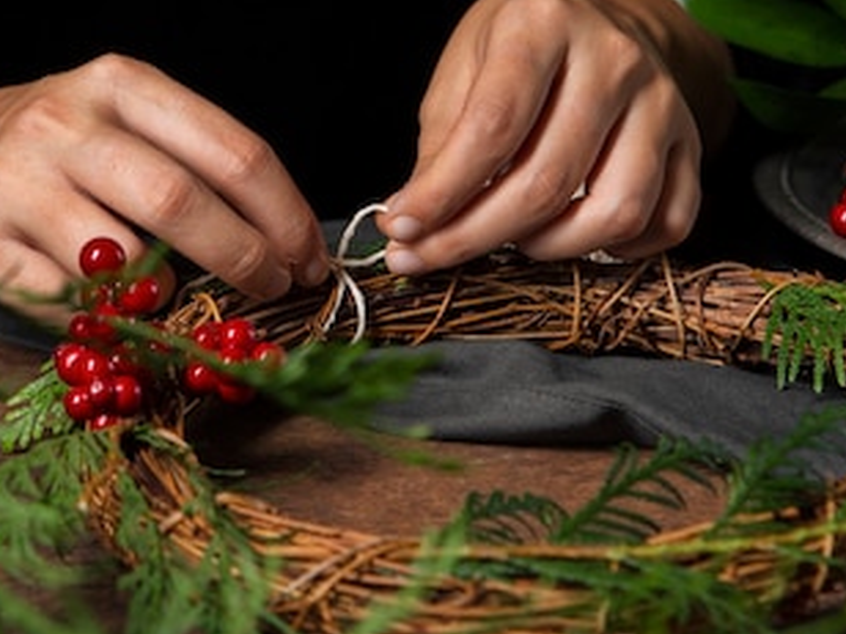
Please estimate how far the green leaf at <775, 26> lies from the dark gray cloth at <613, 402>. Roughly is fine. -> About 22 centimeters apart.
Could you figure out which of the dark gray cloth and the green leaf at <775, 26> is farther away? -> the green leaf
